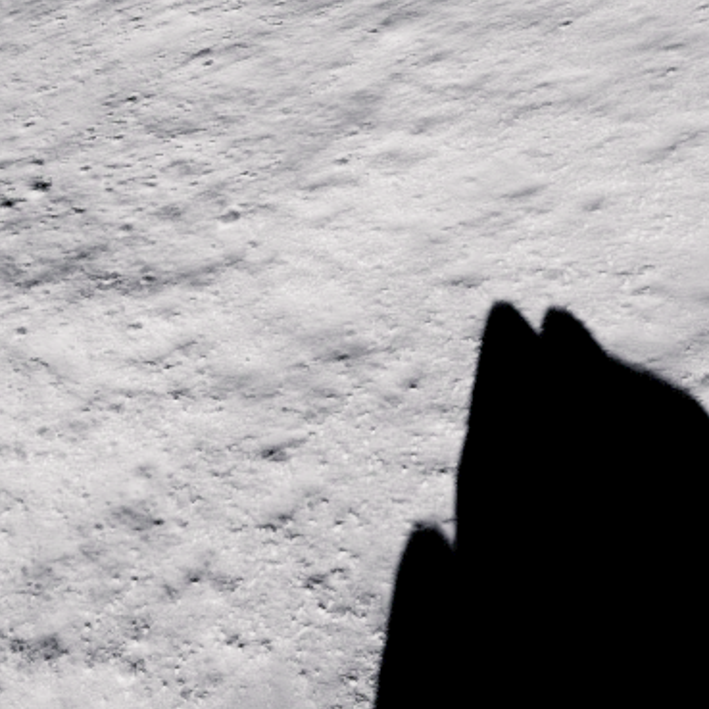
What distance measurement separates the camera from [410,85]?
13408 millimetres

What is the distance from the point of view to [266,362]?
1065cm

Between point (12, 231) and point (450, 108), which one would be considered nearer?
point (450, 108)

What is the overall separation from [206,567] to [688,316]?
7422mm

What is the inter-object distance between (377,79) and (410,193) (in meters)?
3.89

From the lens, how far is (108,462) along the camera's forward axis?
10.2 meters

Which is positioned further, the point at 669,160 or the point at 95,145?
the point at 95,145

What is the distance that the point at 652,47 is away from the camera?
458 inches

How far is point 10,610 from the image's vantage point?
911 centimetres

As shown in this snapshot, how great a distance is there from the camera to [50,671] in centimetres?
844

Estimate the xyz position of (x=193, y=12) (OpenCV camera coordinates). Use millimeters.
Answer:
(-5347, -11288, 18894)

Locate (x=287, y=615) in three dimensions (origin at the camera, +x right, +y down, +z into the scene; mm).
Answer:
(-906, 3291, 8118)

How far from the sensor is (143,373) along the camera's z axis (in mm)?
11130

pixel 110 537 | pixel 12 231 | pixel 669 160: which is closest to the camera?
pixel 110 537

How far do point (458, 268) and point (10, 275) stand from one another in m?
10.4

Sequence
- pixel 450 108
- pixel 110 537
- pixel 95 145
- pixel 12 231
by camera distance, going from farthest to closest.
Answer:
pixel 95 145 → pixel 12 231 → pixel 450 108 → pixel 110 537

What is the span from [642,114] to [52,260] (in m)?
12.5

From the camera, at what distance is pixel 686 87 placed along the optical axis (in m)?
10.8

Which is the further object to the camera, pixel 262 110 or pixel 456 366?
pixel 262 110

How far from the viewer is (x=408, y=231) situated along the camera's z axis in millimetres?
11329

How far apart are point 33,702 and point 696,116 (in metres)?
13.3

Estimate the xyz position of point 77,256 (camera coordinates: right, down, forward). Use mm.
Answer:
(-6438, -2281, 13510)

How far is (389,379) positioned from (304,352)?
166cm
